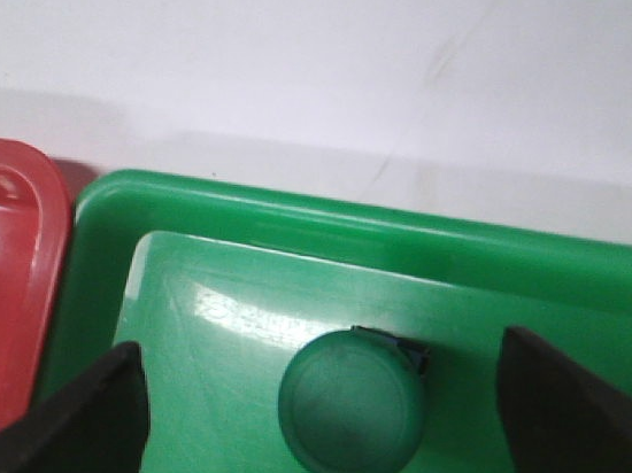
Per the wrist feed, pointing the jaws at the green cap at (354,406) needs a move down.
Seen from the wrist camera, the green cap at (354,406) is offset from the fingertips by 7 mm right.
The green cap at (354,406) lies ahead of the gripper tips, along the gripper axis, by 21 mm.
